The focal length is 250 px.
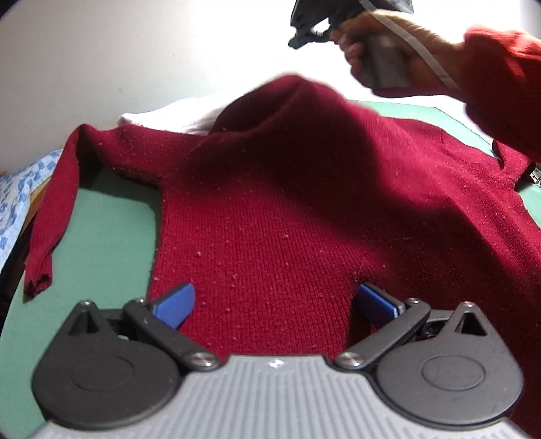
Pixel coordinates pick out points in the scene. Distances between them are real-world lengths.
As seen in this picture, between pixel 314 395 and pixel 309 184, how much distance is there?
0.17m

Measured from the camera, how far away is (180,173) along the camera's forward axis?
8.64 inches

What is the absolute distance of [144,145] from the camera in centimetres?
23.5

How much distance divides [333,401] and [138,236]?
20.2 centimetres

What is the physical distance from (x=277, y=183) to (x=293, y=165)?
22 mm

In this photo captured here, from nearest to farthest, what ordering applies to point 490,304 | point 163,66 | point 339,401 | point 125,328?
1. point 339,401
2. point 125,328
3. point 490,304
4. point 163,66

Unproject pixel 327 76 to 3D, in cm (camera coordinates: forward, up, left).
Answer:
(50.2, 34.5, -11.1)

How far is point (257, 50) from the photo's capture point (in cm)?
43.8

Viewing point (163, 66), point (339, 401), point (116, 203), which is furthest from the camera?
point (163, 66)

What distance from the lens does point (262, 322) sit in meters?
0.13

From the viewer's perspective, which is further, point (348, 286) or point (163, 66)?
point (163, 66)

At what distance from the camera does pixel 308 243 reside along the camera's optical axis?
0.532 ft

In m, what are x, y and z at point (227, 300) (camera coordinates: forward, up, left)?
(0.143, -0.043, 0.031)

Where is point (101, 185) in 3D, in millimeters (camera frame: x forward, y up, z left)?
(257, 51, 223)

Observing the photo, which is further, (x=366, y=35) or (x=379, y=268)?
(x=366, y=35)

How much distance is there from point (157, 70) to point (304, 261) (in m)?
0.52

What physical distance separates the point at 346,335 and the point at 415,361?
71mm

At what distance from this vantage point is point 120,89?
41.5cm

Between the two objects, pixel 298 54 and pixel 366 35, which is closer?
pixel 366 35

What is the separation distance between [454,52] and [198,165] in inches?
9.55

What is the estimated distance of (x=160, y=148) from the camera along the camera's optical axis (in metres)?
0.23

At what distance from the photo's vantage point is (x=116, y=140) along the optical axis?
241mm

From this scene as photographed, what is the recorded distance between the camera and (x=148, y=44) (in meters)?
0.37
